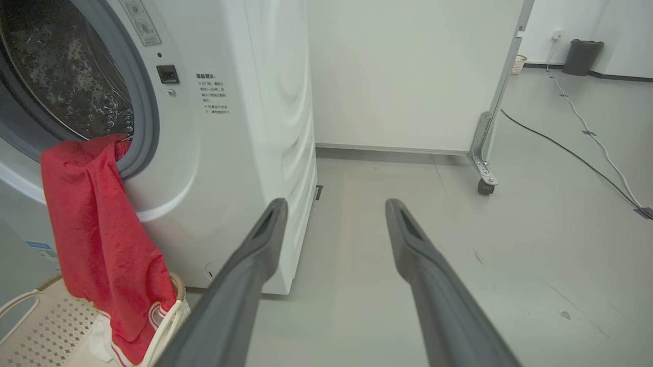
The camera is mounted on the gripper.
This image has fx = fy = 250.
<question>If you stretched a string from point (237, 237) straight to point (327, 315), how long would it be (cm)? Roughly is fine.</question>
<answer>My estimate is 26 cm.</answer>
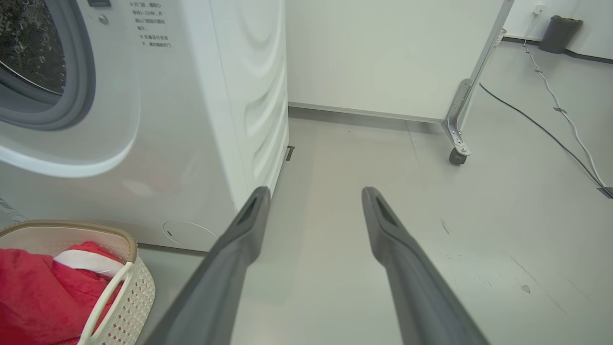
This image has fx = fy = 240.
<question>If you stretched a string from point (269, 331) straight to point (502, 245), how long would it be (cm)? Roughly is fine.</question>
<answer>My estimate is 57 cm.</answer>
